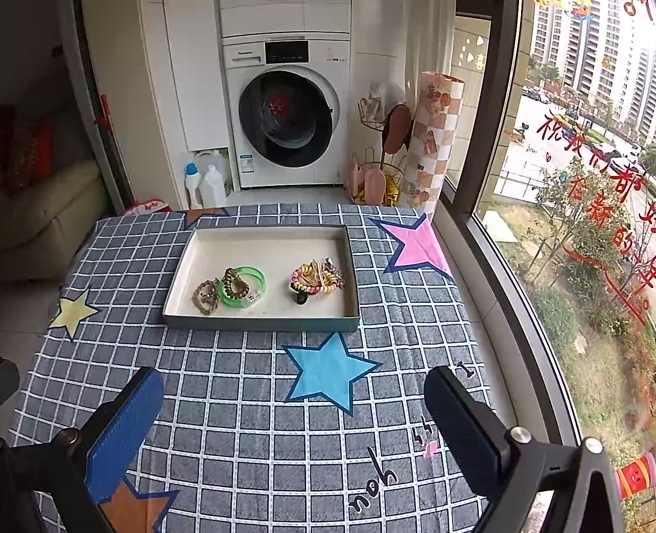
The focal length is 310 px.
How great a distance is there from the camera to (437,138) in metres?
1.055

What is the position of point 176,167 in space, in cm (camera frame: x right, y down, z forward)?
(-70.6, -48.3, 130.0)

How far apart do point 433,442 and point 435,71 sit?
4.491 ft

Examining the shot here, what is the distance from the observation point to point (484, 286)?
3.815 ft

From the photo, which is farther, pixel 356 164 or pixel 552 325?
pixel 356 164

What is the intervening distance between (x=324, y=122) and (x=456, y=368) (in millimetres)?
1148

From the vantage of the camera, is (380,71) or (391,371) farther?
(380,71)

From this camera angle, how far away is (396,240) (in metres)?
0.601

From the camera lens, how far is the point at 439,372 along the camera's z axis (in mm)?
97

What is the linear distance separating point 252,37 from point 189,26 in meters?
0.308

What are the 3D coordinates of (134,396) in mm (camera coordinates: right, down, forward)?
(-59, 40, 76)

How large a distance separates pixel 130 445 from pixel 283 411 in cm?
31.5

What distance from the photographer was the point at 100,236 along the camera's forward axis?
1.891ft

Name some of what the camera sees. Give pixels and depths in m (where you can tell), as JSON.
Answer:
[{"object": "brown beaded bracelet", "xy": [207, 296]}, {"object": "green bangle", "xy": [257, 274]}, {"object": "shallow white tray", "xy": [271, 235], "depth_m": 0.573}]

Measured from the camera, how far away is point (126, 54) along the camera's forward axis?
0.806 m

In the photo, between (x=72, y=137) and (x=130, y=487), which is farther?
(x=72, y=137)

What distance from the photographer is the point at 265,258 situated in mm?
542

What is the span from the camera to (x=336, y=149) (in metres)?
1.564
